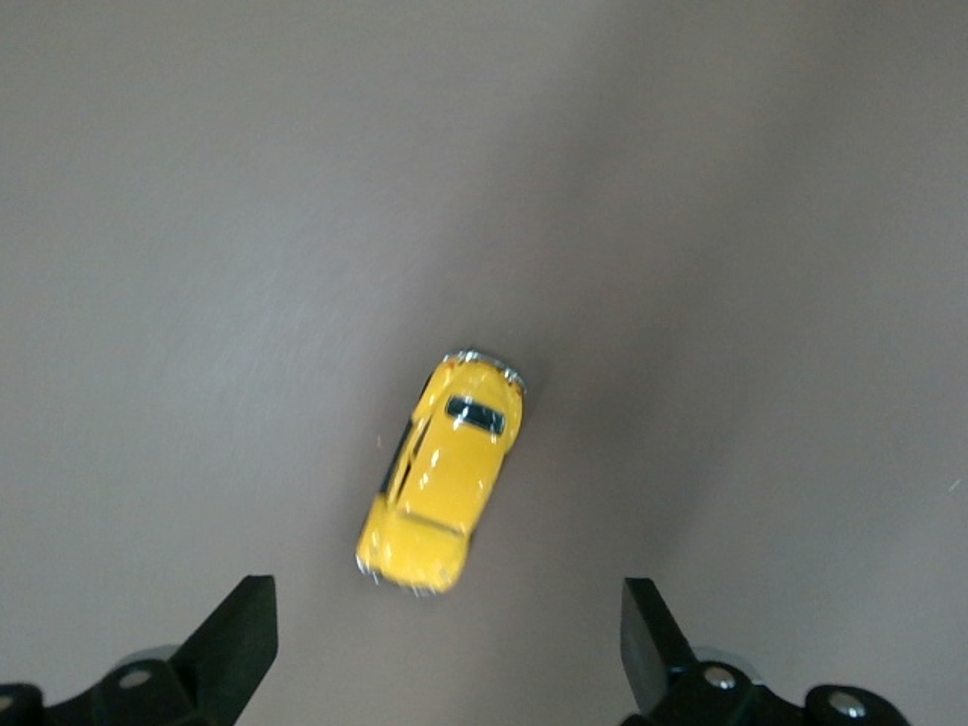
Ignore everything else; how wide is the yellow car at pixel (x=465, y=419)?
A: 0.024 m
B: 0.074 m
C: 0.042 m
C
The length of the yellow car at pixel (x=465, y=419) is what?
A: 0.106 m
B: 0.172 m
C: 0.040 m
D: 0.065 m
A
